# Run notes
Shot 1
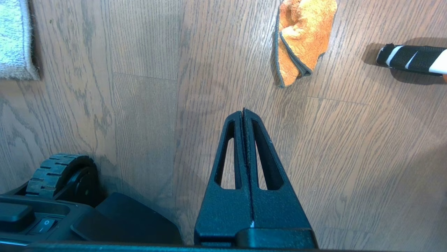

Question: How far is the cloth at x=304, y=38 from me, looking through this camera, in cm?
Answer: 33.8 cm

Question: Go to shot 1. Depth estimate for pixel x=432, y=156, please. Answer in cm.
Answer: 45.9 cm

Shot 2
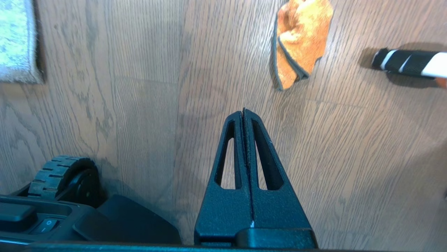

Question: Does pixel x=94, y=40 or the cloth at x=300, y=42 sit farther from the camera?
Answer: pixel x=94, y=40

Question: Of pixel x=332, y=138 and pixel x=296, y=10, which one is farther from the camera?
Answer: pixel x=332, y=138

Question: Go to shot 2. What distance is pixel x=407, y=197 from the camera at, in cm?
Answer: 50.0 cm

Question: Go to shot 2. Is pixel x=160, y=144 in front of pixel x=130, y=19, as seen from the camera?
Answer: no

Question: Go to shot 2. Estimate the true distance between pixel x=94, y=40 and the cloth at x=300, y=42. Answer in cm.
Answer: 36.8 cm

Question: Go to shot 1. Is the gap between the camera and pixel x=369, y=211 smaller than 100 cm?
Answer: yes

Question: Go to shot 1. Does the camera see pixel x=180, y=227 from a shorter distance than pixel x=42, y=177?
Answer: no

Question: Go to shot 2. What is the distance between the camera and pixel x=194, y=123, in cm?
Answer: 46.5 cm

